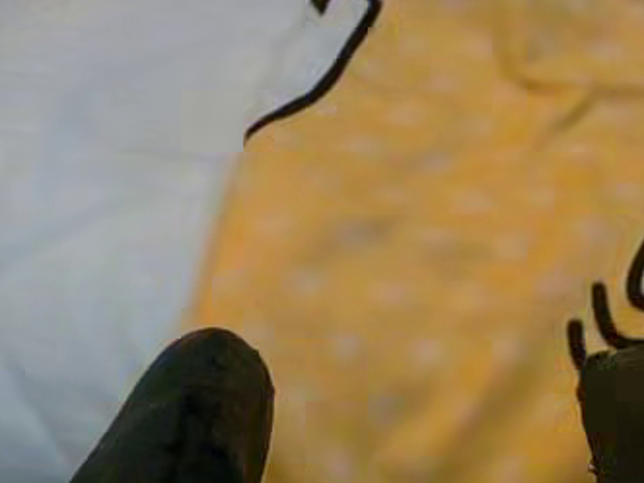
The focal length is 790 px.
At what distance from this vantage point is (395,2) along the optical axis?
0.363 meters

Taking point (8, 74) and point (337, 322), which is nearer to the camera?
point (337, 322)

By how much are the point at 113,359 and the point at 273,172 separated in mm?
98

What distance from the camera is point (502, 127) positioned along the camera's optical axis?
12.97 inches

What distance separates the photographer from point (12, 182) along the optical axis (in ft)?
1.214

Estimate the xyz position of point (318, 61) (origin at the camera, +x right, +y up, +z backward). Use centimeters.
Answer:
(-0.1, 8.0, -36.3)

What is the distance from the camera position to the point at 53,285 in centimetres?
33.1

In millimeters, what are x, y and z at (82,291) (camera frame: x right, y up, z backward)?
(-98, -21, -328)

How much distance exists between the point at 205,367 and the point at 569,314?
215mm

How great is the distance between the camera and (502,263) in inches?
11.58

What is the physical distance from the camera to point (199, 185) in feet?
1.170

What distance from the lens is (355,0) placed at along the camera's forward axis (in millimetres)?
371

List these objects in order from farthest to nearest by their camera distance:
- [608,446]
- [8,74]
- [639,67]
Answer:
[8,74] > [639,67] > [608,446]

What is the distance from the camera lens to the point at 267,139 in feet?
1.113

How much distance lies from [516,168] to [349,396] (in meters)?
0.117

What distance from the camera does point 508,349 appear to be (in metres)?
0.275

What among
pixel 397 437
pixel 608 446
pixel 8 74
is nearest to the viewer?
pixel 608 446

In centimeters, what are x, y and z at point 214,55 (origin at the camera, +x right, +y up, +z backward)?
(-5.6, 9.7, -42.9)

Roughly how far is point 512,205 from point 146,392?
246 mm

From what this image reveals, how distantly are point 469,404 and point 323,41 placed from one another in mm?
184

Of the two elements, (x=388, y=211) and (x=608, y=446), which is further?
(x=388, y=211)

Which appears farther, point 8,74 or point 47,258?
point 8,74

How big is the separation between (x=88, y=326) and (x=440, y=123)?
166 mm
